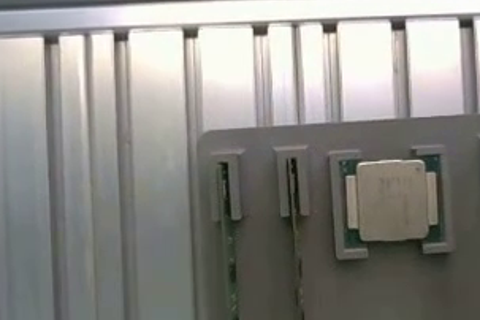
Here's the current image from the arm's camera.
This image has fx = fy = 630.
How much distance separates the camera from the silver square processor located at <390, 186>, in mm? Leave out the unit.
336
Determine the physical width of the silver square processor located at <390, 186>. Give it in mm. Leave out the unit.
37
